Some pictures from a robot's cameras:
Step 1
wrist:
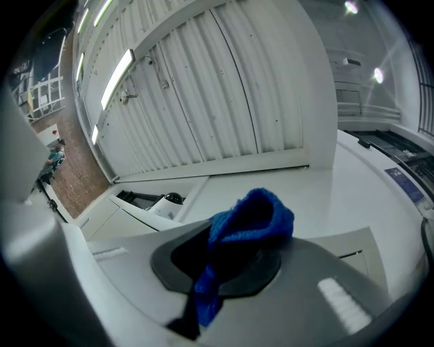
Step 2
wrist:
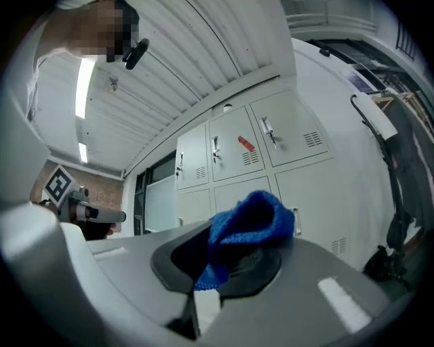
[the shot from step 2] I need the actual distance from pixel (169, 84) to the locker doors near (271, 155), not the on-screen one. roughly 167.4cm
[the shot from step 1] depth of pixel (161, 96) roughly 104.5cm
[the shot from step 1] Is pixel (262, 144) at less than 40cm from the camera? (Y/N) N
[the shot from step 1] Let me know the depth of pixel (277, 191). roughly 73.1cm
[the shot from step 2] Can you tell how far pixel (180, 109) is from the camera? roughly 157.5cm
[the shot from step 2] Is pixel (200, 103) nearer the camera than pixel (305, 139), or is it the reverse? pixel (305, 139)
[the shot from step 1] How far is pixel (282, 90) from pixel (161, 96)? roughly 138.2cm
